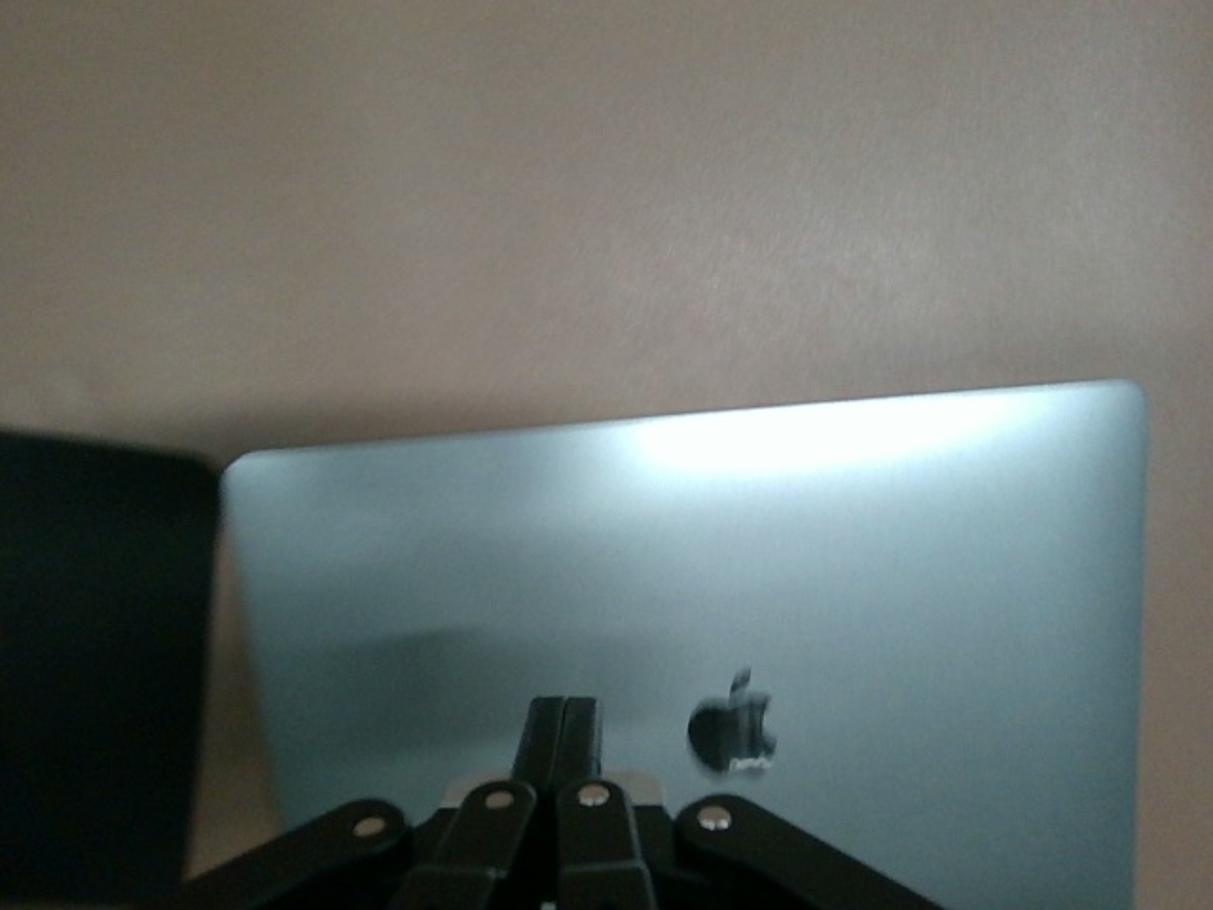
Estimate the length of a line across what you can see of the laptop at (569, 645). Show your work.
Physical span ≈ 30.3 cm
Edge pixels: (253, 645), (1138, 645)
Span in pixels = 1138 − 253 = 885 px
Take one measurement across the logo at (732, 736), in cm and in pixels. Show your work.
Physical span ≈ 2.9 cm
Edge pixels: (702, 761), (767, 709)
Span in pixels = √((767 − 702)² + (761 − 709)²) = 83 px
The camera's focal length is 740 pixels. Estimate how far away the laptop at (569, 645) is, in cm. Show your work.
Depth = focal length × physical span / span in pixels = 740 × 30.3 / 885 = 25.3 cm
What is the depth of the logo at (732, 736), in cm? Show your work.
Depth = focal length × physical span / span in pixels = 740 × 2.9 / 83 = 25.9 cm
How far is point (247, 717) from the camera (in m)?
0.241
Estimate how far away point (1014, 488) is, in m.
0.249
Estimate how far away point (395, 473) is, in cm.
23.0
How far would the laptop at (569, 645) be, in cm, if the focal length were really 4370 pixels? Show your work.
Depth = focal length × physical span / span in pixels = 4370 × 30.3 / 885 = 149.6 cm
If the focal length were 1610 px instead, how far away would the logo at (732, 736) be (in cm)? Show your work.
Depth = focal length × physical span / span in pixels = 1610 × 2.9 / 83 = 56.3 cm
